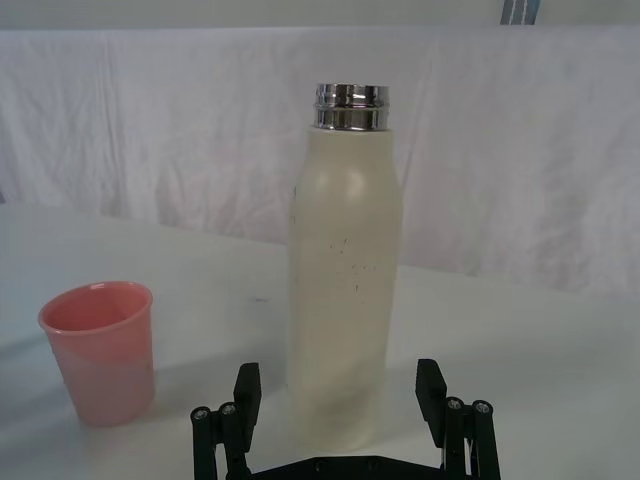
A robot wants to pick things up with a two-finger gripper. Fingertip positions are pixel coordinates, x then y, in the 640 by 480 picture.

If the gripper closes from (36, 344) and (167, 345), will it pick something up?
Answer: Yes

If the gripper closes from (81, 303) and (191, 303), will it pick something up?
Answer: No

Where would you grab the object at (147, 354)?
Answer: [[28, 361], [171, 323]]

